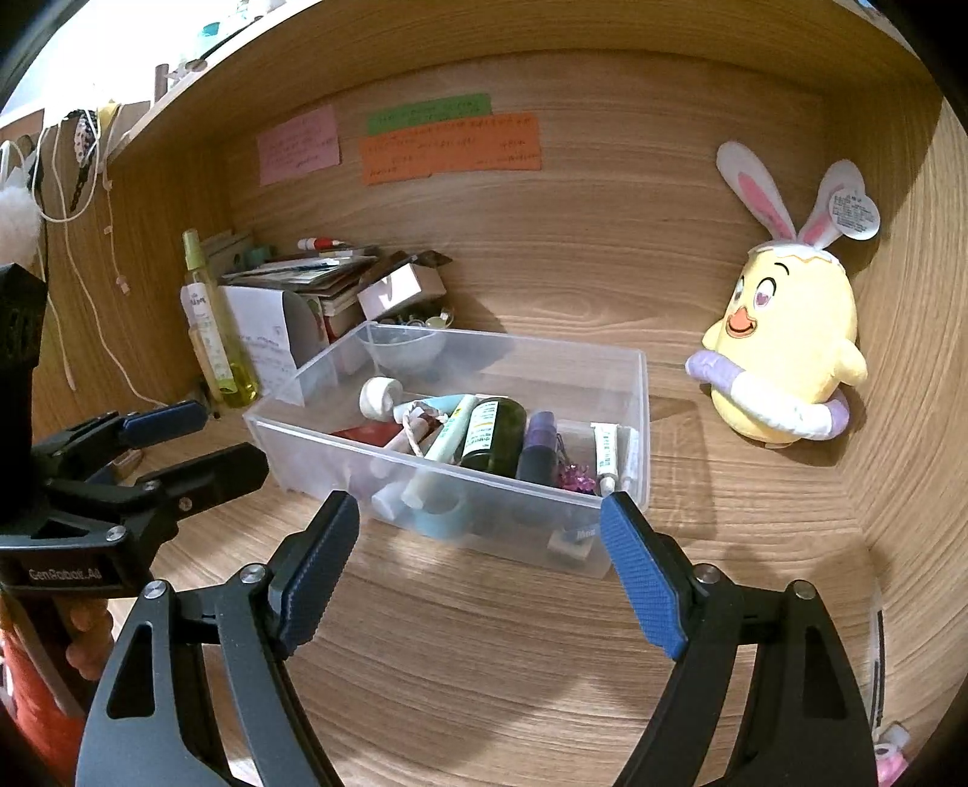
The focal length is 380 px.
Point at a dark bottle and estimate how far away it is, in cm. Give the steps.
Location: (495, 430)
Opposite edges: (468, 428), (523, 441)
Size in pixels = √((523 - 468)² + (441 - 428)²) = 57 px
True size ≈ 3.8 cm
Distance from the camera = focal length × true size / size in pixels = 380 × 3.8 / 57 = 25.3 cm
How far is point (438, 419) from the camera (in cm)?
29.5
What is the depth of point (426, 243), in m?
0.401
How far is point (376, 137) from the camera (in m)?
0.340
